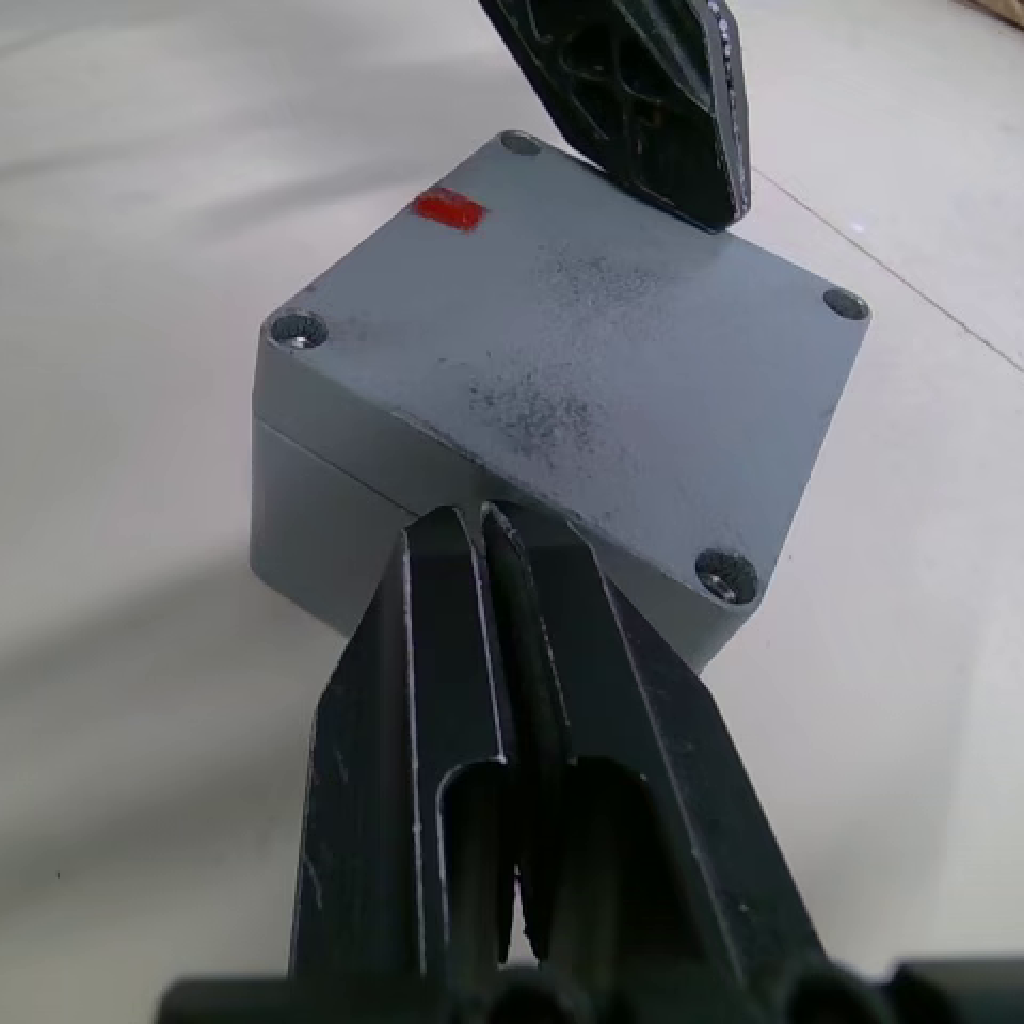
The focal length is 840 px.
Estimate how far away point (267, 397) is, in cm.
11.1
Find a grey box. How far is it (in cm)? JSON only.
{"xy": [606, 363], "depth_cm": 11.6}
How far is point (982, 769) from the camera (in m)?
0.154
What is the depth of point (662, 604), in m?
0.097
